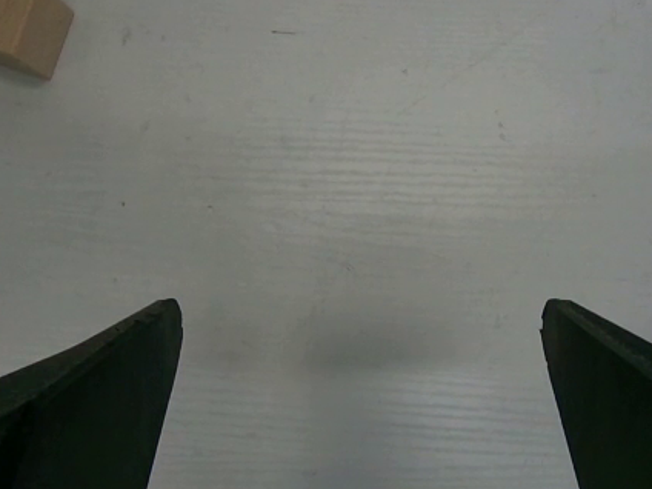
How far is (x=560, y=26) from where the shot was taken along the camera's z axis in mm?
237

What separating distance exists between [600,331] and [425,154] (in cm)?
13.3

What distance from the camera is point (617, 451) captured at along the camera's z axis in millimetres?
105

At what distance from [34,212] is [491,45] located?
0.624 ft

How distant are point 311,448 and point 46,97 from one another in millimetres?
169

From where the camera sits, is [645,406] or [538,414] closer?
[645,406]

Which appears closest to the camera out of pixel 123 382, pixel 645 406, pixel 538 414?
pixel 645 406

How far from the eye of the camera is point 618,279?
23.3cm

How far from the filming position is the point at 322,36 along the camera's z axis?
239 mm

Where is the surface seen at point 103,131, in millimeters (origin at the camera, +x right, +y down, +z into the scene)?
(-86, -44, 239)

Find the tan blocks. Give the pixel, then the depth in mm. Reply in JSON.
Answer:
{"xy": [9, 14], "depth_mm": 218}

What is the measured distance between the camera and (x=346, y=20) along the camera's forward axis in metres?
0.239

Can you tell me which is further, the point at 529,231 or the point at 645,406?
the point at 529,231

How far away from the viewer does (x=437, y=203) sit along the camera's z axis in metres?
0.235

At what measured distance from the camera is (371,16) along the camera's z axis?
239mm

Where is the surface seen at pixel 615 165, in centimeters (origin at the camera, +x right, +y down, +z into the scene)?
(11.7, -3.2, 23.4)

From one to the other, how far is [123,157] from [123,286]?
1.96 inches

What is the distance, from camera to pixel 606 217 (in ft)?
0.767
